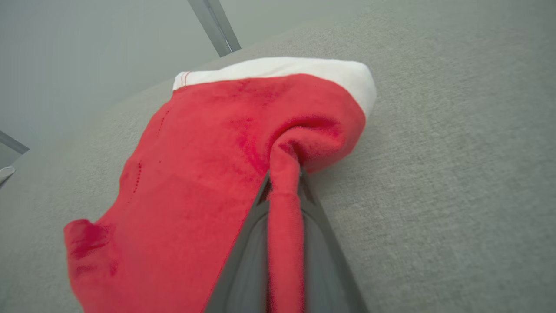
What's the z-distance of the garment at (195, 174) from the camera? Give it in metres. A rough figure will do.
about 0.12 metres

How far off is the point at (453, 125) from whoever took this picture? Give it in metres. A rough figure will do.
about 0.13 metres

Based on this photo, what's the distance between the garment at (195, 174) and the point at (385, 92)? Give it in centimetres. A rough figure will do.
about 15 centimetres

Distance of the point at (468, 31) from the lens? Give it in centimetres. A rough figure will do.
about 18 centimetres

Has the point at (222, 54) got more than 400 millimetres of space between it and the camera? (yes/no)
yes

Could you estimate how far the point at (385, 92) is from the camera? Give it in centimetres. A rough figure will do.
about 17 centimetres

